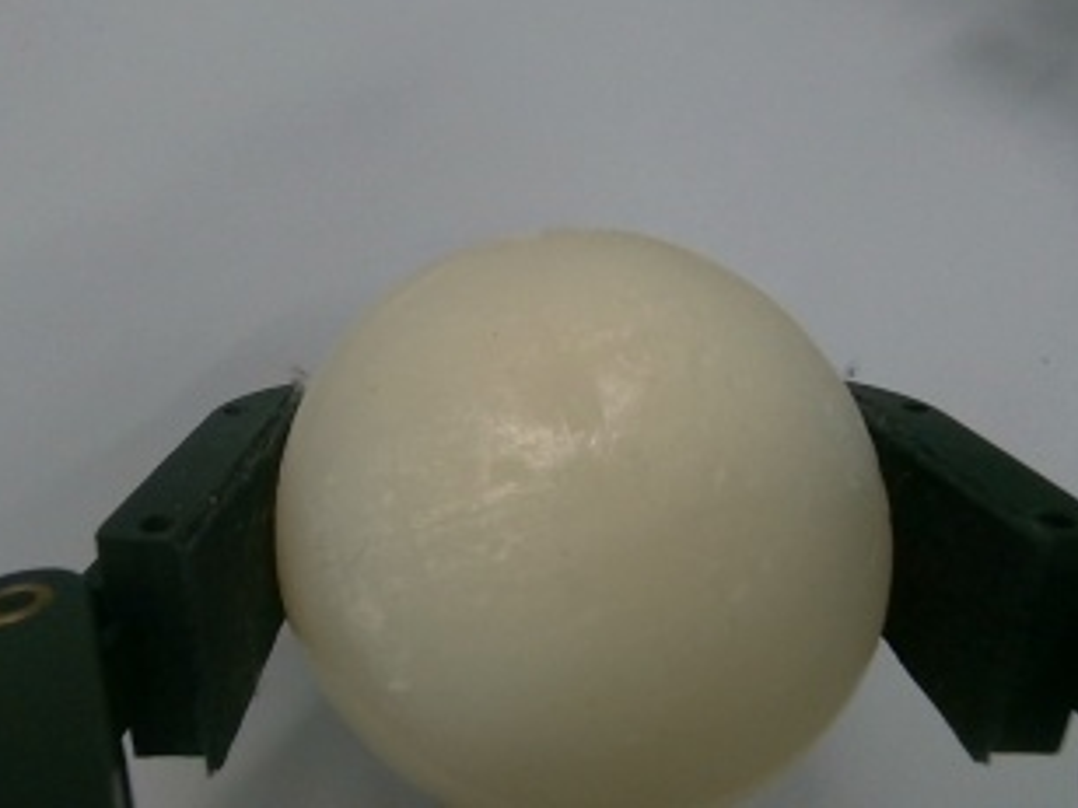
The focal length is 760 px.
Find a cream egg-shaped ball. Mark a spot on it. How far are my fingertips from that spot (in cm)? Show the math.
Where the fingertips would meet: pixel (551, 439), depth ≈ 11.4 cm
Cream egg-shaped ball: pixel (582, 519), depth ≈ 6.8 cm
Forward = object depth − fingertip depth = 6.8 − 11.4 = -4.6 cm
Right of the fingertips ≈ -0.1 cm
Down from the fingertips ≈ 0.4 cm
Distance = √(forward² + right² + down²) = √((-4.6)² + (-0.1)² + 0.4²) = 4.6 cm
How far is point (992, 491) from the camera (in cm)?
7.2
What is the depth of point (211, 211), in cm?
15.1
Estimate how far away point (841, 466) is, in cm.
7.5
